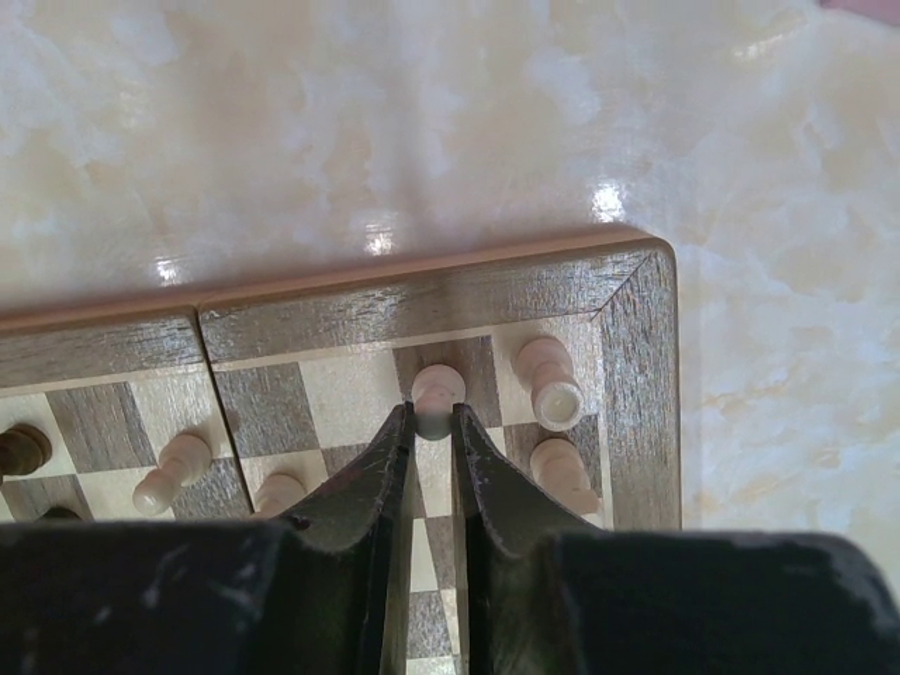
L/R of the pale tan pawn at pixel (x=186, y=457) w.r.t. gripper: Left
